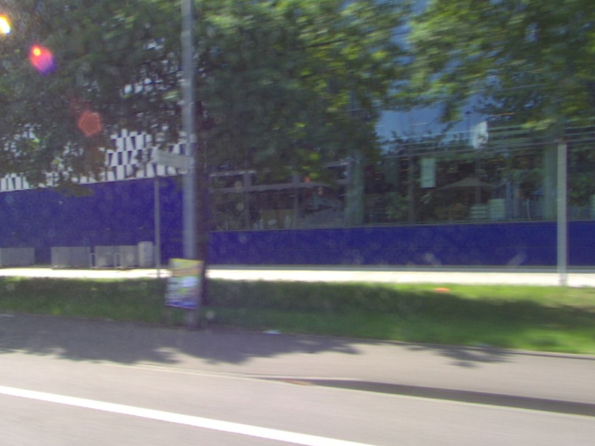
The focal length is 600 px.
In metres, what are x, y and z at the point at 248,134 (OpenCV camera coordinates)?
(-1.01, -1.73, 12.19)

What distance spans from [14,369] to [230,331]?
12.9ft

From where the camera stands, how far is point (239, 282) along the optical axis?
21024mm

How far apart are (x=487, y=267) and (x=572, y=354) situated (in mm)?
18012

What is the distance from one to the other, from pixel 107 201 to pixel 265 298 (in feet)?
65.1

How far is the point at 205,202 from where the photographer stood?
49.7ft

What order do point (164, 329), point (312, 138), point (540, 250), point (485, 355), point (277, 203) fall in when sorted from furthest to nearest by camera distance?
point (277, 203) > point (540, 250) > point (312, 138) > point (164, 329) > point (485, 355)

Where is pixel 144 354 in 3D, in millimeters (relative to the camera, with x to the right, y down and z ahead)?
(-2337, 1944, 8869)

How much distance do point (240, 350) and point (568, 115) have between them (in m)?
9.21

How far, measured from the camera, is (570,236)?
24940 millimetres

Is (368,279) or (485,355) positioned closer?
(485,355)

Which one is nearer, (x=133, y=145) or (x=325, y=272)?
(x=325, y=272)

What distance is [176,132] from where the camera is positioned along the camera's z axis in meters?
18.3

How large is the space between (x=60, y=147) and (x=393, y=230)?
16801mm

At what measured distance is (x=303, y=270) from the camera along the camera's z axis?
88.6 feet

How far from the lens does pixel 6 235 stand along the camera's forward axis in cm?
3718

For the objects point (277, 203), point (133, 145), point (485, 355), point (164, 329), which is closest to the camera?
point (485, 355)

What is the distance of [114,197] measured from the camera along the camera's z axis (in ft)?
111

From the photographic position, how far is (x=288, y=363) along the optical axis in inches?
321

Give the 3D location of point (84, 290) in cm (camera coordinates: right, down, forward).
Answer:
(-764, 231, 2046)

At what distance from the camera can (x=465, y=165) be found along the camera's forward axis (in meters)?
39.4

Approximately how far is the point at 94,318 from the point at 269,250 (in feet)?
58.6

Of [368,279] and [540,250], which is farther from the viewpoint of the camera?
[540,250]
